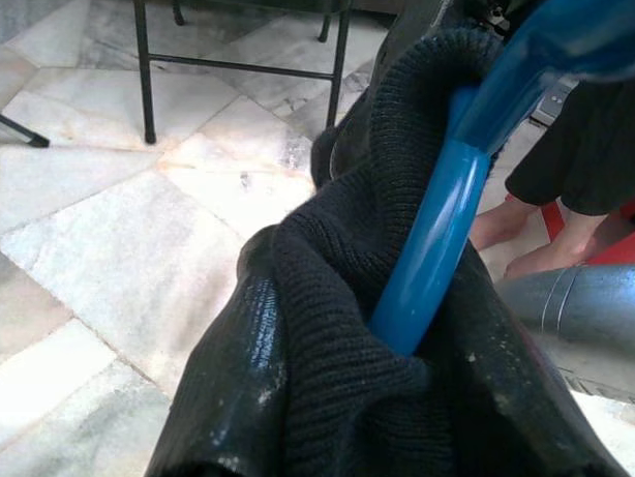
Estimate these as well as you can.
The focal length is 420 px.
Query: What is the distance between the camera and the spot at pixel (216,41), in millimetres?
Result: 1109
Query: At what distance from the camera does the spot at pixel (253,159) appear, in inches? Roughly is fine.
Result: 38
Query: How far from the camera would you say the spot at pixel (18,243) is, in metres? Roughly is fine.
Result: 0.79
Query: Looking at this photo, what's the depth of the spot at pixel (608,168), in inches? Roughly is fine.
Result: 26
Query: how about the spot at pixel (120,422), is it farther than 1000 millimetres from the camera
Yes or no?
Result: no
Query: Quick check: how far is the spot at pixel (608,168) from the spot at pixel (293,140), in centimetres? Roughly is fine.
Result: 65
